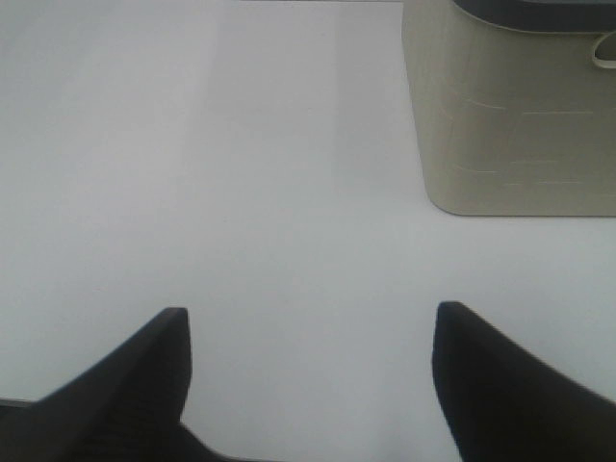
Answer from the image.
Please report the distance between the lens and the beige basket @ (510, 115). I need it in cm. -> ~33.0 cm
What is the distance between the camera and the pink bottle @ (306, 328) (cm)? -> I can't see the pink bottle here.
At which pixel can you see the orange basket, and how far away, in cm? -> No orange basket in view, so I can't say.
